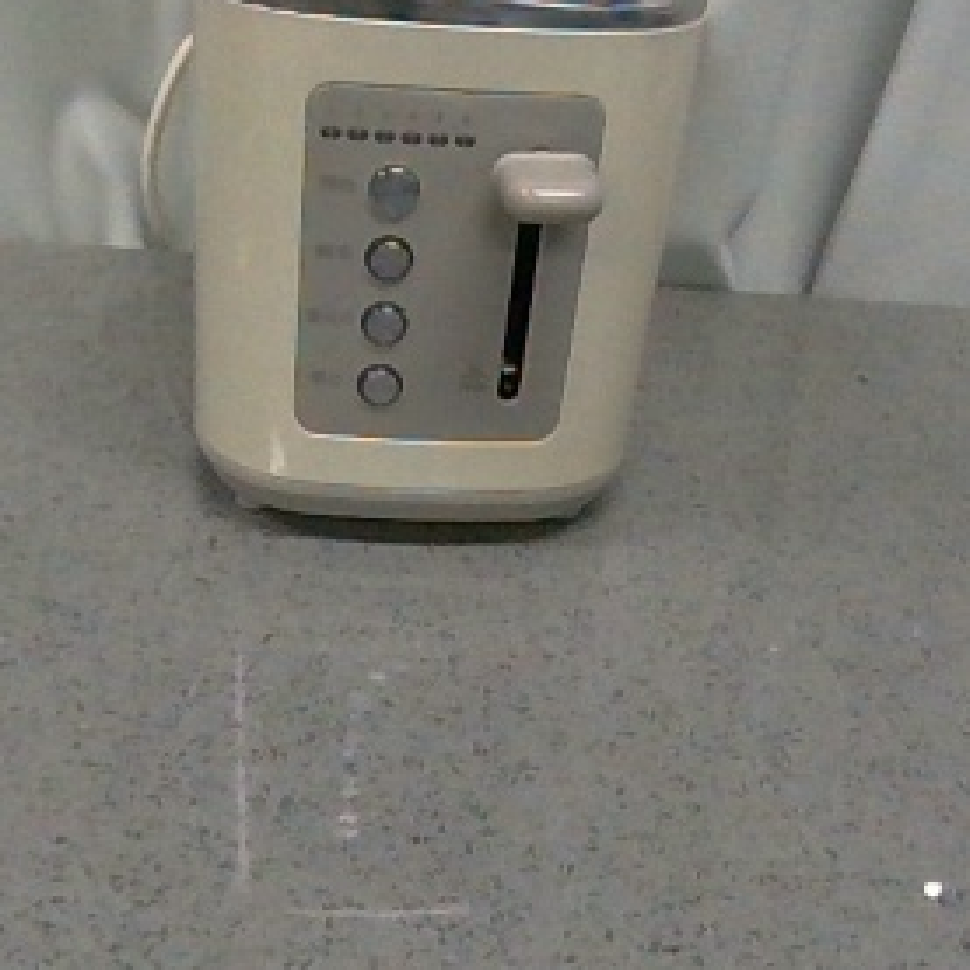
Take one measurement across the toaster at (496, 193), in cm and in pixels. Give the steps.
Actual size ≈ 14.2 cm
Endpoints: (198, 177), (666, 203)
Size in the image = sqrt((666 - 198)^2 + (203 - 177)^2) = 469 px
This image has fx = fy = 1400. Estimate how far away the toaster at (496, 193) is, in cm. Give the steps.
Distance from the camera = focal length * actual size / size in the image = 1400 * 14.2 / 469 = 42.4 cm
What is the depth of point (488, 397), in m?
0.448
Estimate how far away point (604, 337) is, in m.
0.445
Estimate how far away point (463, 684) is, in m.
0.425
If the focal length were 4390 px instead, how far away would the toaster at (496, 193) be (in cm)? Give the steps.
Distance from the camera = focal length * actual size / size in the image = 4390 * 14.2 / 469 = 132.9 cm
